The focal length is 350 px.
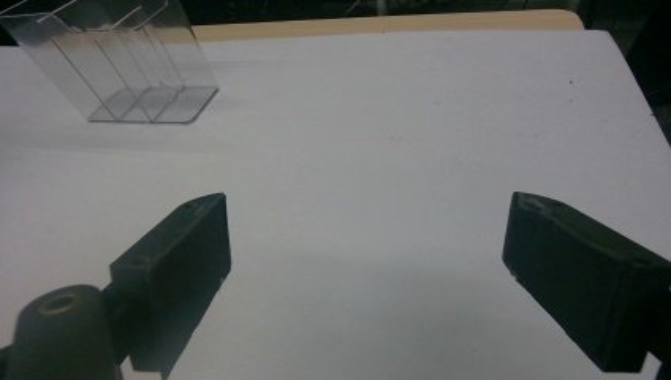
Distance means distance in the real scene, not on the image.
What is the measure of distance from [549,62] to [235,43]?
1.090 ft

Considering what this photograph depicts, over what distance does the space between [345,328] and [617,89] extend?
258mm

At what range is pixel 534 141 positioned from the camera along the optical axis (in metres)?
0.227

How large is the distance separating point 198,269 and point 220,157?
0.205 m

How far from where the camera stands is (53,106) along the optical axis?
14.93 inches

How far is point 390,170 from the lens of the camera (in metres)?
0.232

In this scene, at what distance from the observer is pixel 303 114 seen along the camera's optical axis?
290 mm

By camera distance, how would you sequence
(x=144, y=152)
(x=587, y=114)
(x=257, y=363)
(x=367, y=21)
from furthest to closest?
(x=367, y=21) → (x=144, y=152) → (x=587, y=114) → (x=257, y=363)

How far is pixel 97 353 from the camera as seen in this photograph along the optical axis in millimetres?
51

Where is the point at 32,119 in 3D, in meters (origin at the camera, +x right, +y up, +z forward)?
(-0.324, 0.075, 0.366)

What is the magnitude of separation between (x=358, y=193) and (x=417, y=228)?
0.147 ft

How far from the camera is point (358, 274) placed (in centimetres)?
18.4

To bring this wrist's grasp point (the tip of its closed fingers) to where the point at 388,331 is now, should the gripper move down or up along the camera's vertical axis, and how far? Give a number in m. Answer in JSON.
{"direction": "down", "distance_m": 0.061}

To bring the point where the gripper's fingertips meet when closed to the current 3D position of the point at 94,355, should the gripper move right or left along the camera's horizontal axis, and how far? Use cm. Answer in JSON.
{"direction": "left", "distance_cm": 4.4}

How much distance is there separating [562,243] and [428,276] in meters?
0.107

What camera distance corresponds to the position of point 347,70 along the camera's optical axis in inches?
12.79

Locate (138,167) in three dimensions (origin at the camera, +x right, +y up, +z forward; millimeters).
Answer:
(-160, 18, 278)

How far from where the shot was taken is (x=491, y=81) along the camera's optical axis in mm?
279

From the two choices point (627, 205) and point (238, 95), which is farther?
point (238, 95)

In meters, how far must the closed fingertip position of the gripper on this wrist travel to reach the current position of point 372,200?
0.105

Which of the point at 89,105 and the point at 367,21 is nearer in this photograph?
the point at 89,105

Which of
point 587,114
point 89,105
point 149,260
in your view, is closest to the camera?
point 149,260

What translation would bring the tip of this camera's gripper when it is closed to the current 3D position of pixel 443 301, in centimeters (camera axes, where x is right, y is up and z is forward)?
(4.4, -4.8, 5.5)

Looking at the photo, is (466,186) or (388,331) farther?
(466,186)

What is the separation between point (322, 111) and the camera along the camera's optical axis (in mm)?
288

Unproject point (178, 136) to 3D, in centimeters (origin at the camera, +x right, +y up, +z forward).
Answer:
(-13.6, 4.6, 29.8)

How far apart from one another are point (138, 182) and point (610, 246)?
28.6 cm
